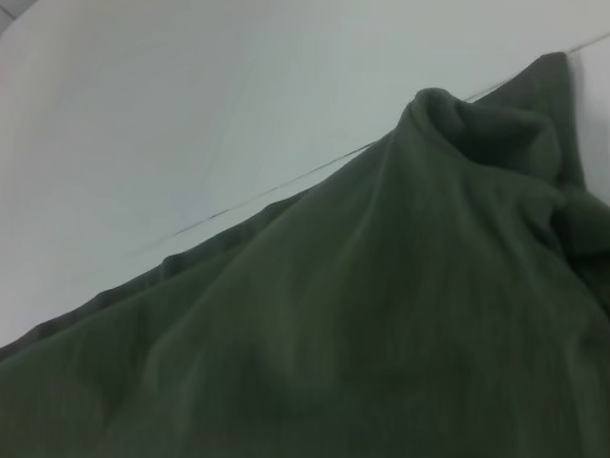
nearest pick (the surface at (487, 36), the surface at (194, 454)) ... the surface at (194, 454)
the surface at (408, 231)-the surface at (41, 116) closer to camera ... the surface at (408, 231)
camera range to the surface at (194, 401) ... 34.0 cm
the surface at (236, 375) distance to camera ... 33.3 cm
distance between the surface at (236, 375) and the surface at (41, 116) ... 56.5 cm
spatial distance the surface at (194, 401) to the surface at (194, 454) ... 2.5 cm
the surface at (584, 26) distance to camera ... 34.1 cm
